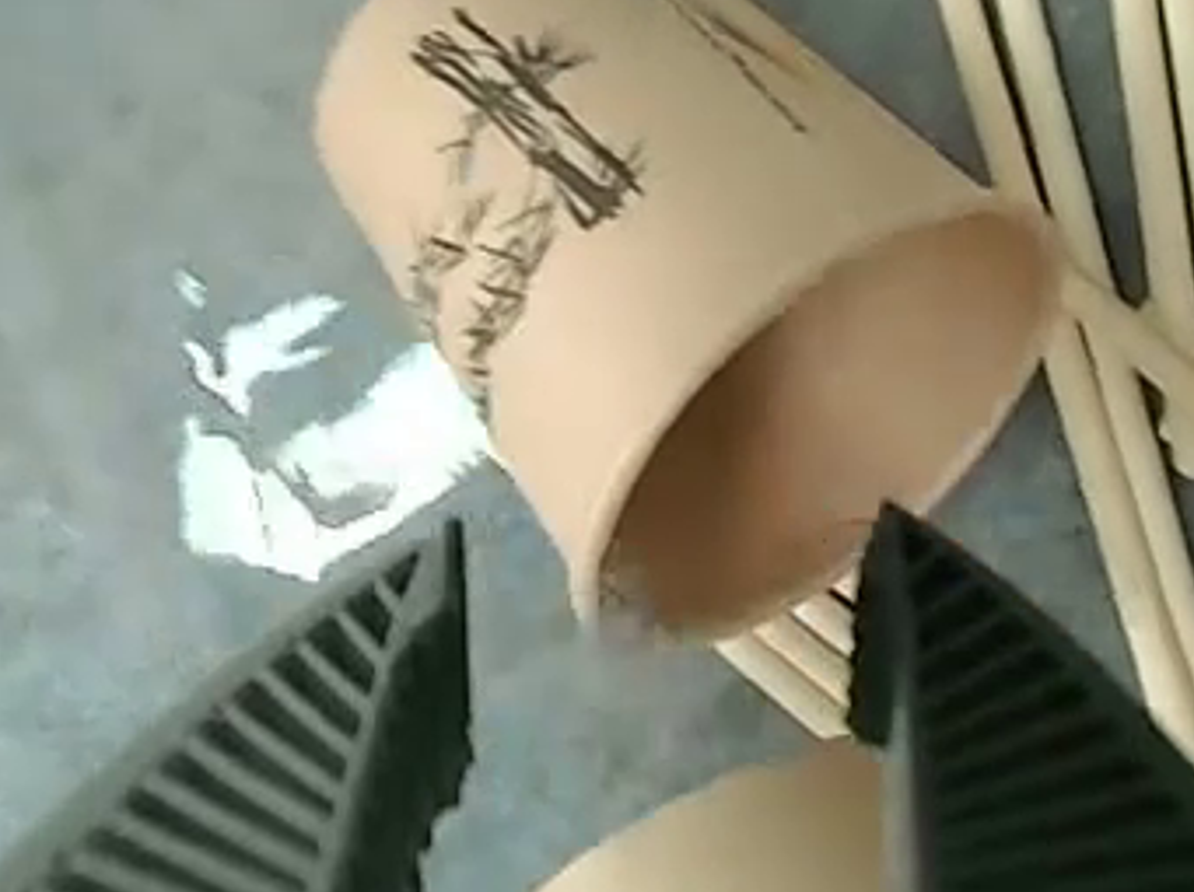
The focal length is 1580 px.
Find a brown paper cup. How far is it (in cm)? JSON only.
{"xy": [733, 316], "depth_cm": 16.2}
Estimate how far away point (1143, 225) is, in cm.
21.2
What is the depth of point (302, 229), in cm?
29.6
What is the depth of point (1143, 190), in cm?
21.2
